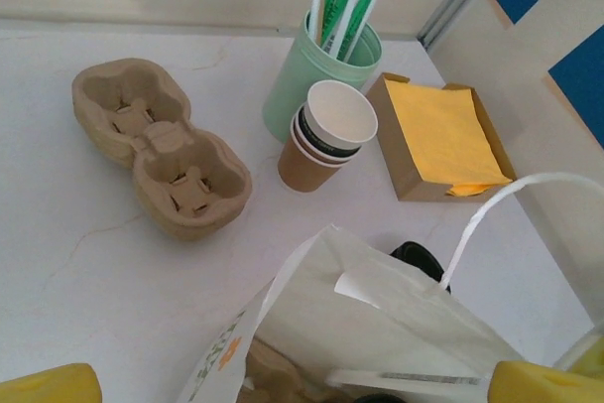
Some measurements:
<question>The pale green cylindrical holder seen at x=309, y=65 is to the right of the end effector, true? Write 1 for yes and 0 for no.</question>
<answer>1</answer>
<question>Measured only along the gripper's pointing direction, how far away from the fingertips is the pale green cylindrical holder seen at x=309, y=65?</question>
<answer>Estimated 16.6 inches.</answer>
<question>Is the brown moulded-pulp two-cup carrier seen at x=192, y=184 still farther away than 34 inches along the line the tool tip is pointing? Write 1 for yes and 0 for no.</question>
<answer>0</answer>
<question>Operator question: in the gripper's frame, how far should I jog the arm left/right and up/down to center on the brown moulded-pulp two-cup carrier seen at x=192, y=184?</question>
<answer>The gripper should go 4.3 inches left and 2.5 inches down.</answer>
